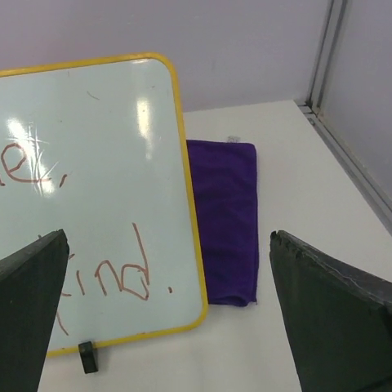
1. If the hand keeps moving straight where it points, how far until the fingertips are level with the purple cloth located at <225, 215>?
20.7 cm
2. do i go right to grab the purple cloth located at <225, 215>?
Yes
